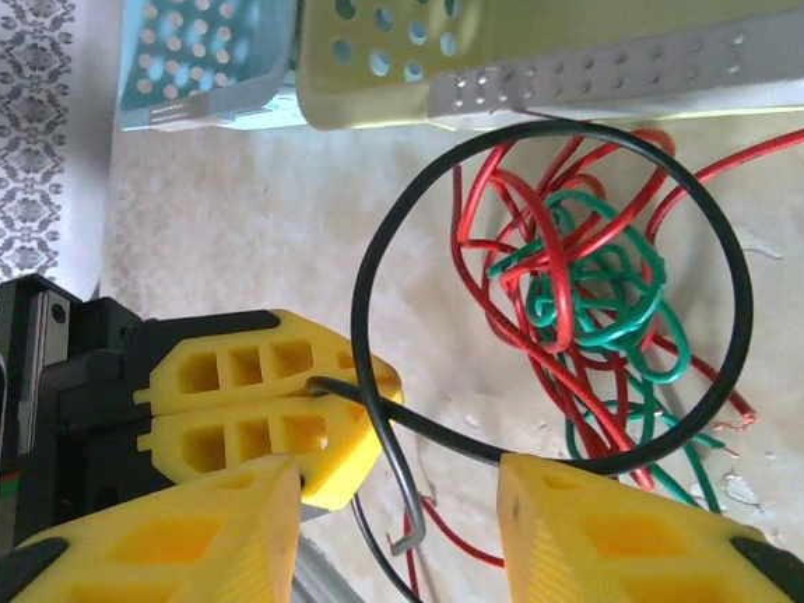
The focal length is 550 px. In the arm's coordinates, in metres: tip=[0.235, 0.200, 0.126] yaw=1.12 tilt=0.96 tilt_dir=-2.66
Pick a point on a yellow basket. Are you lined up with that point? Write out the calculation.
Yellow basket: pixel (403, 7)
Spot straight below the gripper: (680, 400)
Offset right in the picture ≈ -0.071 m
Offset up in the picture ≈ 0.137 m
Picture right, in the arm's axes = (cos(yaw), sin(yaw)) = (cos(1.12), sin(1.12)) = (0.436, 0.900)
Picture up, in the arm's axes = (-sin(yaw), cos(yaw)) = (-0.900, 0.436)
Move = offset right × picture right + offset up × picture up = -0.071 × (0.436, 0.900) + 0.137 × (-0.900, 0.436) = (-0.154, -0.004) m
Goal = tip + move = (0.235, 0.200) + (-0.154, -0.004) = (0.081, 0.196) m
Distance to move = √((-0.154)² + (-0.004)²) = 0.154 m
Lined up (within 0.02 m)? 0.154 ≥ 0.02, so no
